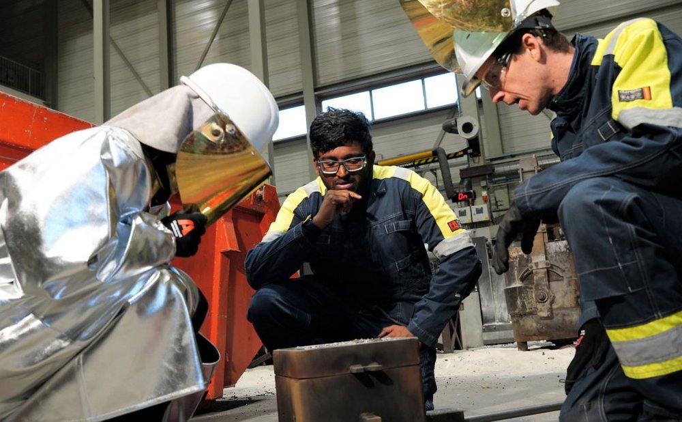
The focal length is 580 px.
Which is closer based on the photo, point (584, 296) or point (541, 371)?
point (584, 296)

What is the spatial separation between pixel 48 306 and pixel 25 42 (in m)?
15.4

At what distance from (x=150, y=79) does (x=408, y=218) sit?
1177cm

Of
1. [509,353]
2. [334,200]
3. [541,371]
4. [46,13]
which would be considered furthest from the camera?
[46,13]

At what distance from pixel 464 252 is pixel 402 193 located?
374 mm

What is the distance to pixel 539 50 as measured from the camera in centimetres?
157

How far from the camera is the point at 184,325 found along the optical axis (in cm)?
145

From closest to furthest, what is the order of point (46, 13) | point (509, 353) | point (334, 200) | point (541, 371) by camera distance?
1. point (334, 200)
2. point (541, 371)
3. point (509, 353)
4. point (46, 13)

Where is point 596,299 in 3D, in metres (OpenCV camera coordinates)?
(0.55, 0.19, 1.26)

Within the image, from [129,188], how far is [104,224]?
0.15 meters

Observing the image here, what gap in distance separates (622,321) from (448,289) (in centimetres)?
101

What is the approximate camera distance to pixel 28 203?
1307 millimetres

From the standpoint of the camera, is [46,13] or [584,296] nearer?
[584,296]

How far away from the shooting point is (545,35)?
61.9 inches

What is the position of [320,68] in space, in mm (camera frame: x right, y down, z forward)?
(-426, -2914, 11922)

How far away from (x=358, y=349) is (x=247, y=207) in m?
2.02

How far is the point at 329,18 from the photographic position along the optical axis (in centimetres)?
1199

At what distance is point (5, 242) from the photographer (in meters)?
1.40

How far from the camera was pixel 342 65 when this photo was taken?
38.5ft

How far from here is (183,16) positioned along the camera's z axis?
12930 millimetres

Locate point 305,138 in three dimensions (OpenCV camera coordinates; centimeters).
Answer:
(-74, -150, 1200)

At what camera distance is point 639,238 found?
122 cm

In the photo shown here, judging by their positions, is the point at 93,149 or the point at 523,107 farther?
the point at 523,107
